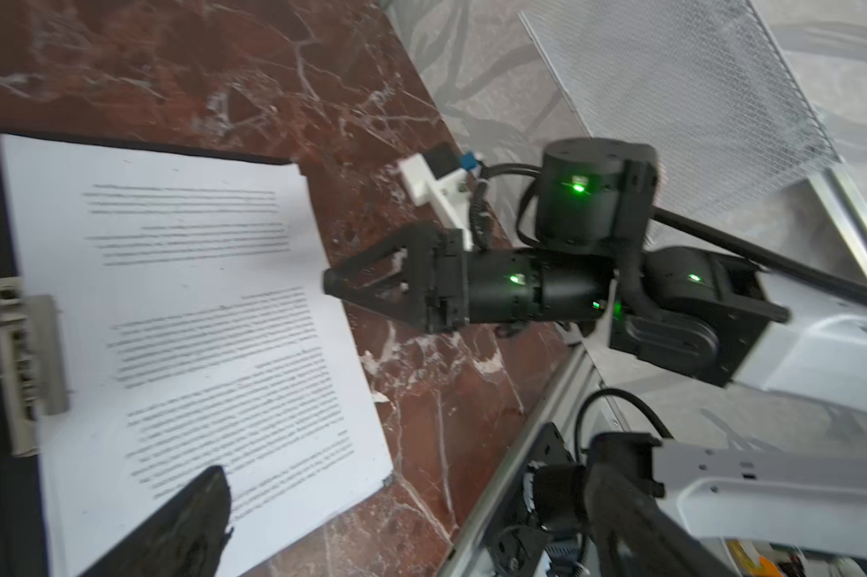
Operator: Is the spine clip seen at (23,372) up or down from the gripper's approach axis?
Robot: Down.
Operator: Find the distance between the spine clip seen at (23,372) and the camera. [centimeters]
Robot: 20.7 centimeters.
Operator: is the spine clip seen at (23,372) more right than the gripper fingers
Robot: No.
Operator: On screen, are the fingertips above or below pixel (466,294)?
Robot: Below.
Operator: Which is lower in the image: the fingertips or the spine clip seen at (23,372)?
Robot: The fingertips.
